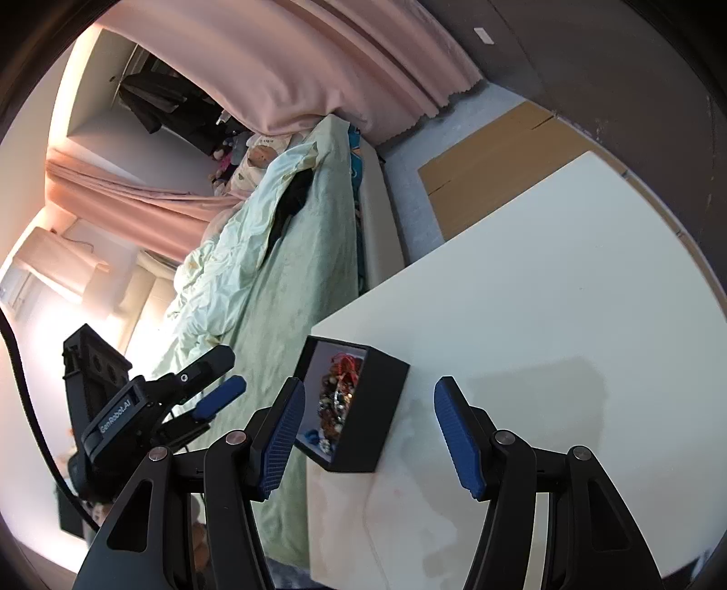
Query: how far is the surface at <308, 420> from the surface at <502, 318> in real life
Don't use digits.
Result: nine inches
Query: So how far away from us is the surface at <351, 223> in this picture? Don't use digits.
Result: twenty-seven inches
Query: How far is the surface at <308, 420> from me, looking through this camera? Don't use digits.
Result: twelve inches
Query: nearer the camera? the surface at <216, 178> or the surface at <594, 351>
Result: the surface at <594, 351>
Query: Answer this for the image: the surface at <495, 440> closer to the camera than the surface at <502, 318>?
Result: yes
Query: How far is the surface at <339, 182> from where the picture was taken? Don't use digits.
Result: thirty inches
